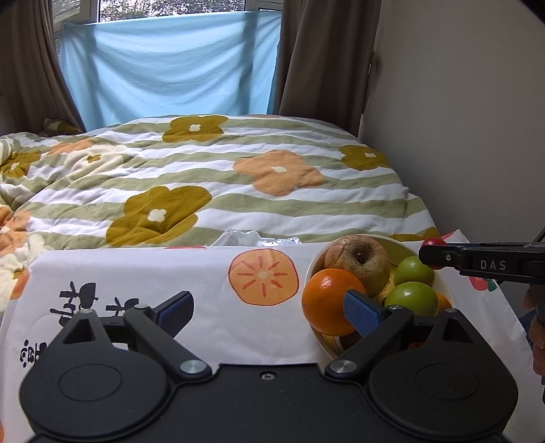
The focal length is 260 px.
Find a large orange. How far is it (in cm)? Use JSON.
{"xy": [326, 288], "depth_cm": 20.2}
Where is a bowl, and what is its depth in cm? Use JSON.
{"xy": [333, 346], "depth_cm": 21.9}
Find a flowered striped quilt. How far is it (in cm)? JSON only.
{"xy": [163, 180], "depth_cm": 73.8}
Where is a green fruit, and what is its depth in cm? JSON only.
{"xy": [415, 295], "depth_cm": 20.0}
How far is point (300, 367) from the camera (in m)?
0.063
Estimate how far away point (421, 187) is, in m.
0.961
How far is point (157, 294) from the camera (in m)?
0.266
